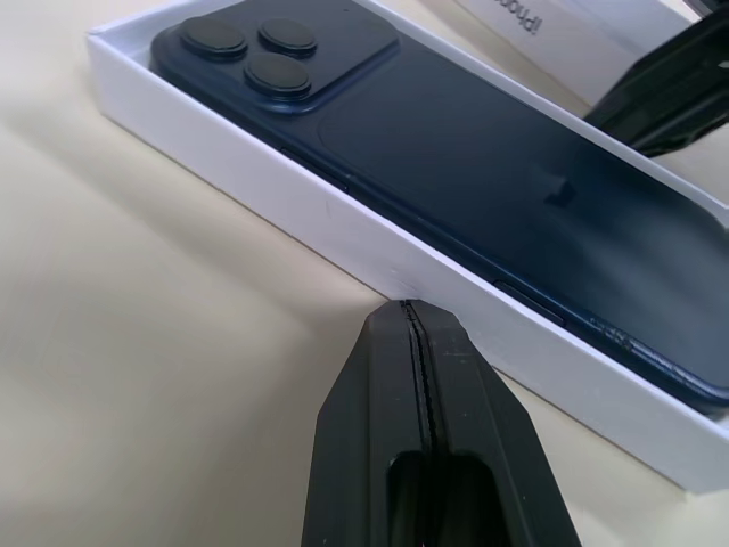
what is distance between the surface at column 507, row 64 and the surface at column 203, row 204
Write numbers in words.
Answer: one hundred fifty-nine millimetres
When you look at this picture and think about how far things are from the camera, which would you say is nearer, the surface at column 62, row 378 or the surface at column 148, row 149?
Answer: the surface at column 62, row 378
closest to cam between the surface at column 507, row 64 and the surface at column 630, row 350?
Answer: the surface at column 630, row 350
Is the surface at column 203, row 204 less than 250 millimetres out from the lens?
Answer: yep
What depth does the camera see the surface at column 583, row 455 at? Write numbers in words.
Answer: ninety-nine millimetres
